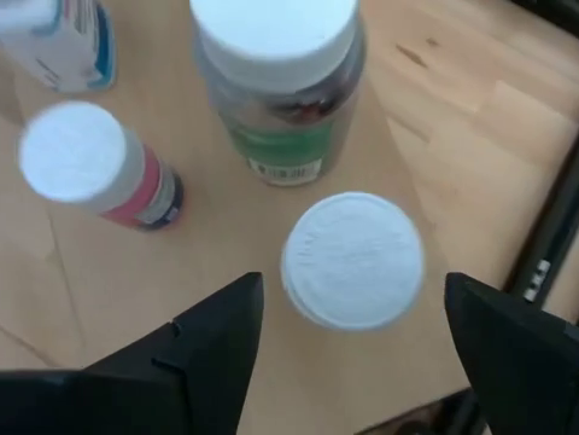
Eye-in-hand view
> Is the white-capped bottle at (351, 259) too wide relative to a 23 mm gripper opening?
Yep.
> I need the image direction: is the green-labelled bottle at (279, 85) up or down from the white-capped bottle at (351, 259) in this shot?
Up.
